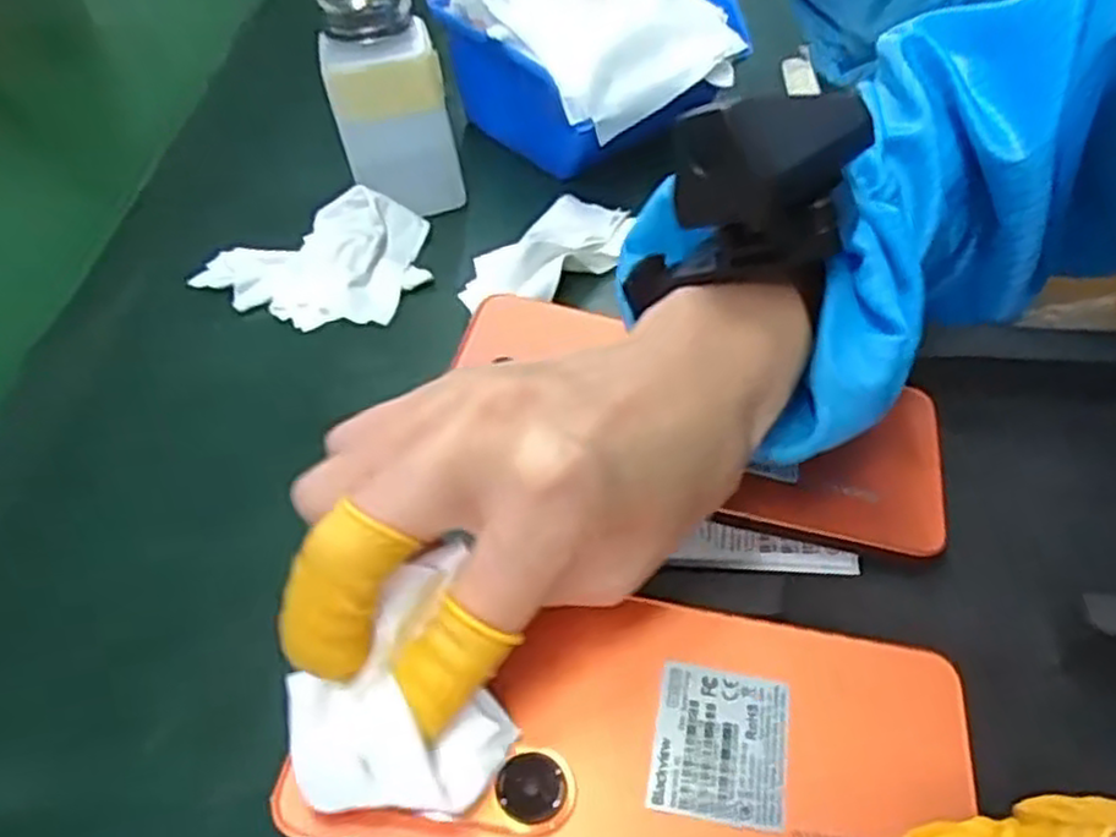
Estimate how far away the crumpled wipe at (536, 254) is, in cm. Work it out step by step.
Endpoints: (474, 313), (617, 209)
True span ≈ 8.5 cm
Span in the image = √((617 − 474)² + (313 − 209)²) = 177 px
Focal length ≈ 860 px
Distance = focal length × true span ÷ span in the image = 860 × 8.5 ÷ 177 = 41.3 cm
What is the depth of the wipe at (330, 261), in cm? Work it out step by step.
Endpoints: (237, 311), (424, 218)
True span ≈ 9.9 cm
Span in the image = √((424 − 237)² + (311 − 218)²) = 209 px
Distance = focal length × true span ÷ span in the image = 860 × 9.9 ÷ 209 = 40.7 cm
